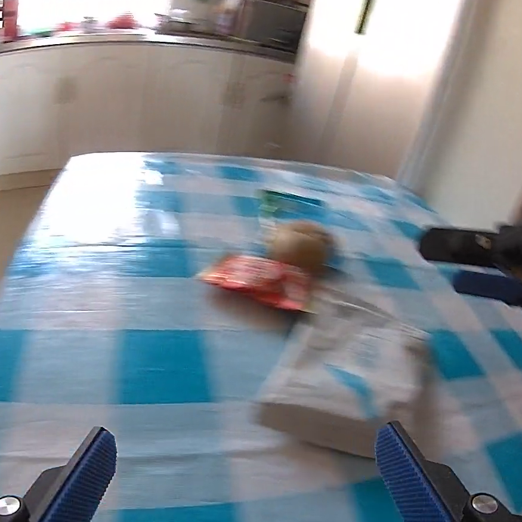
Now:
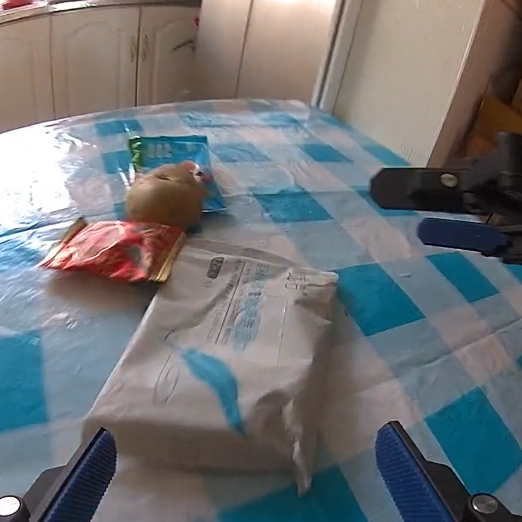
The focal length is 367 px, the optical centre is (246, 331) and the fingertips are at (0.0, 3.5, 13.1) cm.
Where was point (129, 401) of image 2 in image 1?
[295, 393]
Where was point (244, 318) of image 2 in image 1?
[369, 351]
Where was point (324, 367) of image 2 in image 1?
[424, 395]
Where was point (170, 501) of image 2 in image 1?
[313, 470]
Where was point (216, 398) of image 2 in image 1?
[359, 400]
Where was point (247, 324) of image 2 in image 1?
[372, 355]
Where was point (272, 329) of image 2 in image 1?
[390, 362]
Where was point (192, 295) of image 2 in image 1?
[328, 328]
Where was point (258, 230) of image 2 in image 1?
[367, 288]
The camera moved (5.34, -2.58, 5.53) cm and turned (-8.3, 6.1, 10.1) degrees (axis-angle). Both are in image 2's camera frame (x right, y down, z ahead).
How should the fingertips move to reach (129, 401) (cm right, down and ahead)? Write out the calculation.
Match in image 1: (295, 393)
Lens distortion: small
Corrected for the turn = (295, 393) rotated by (8.3, -6.1, -10.1) degrees = (261, 333)
Shift in x = 261 − 129 = 132 px
Pixels from centre = 261 − 246 = 15 px
Depth = (focal length × move right − pixels from centre × move ahead) ÷ shift = (367 × 5.34 − 15 × 5.53) ÷ 132 = (1959.78 − 82.95) ÷ 132 = 1876.83 ÷ 132 = 14.2 cm
Right of the camera ≈ -4.8 cm
Down from the camera ≈ 2.9 cm
From the fingertips = (right, down, depth) − fingertips = (-4.8, 2.9, 14.2) − (0.0, 3.5, 13.1) = (-4.8, -0.6, 1.1) cm
Between the fingers? maybe
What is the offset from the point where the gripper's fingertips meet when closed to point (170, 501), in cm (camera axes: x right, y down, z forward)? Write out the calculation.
Match in image 1: (313, 470)
Lens distortion: too large to triangulate
Depth by eye ≈ 12.7 cm
Right of the camera ≈ -2.9 cm
Down from the camera ≈ 6.5 cm
From the fingertips = (right, down, depth) − fingertips = (-2.9, 6.5, 12.7) − (0.0, 3.5, 13.1) = (-2.9, 3.0, -0.4) cm
Between the fingers? no
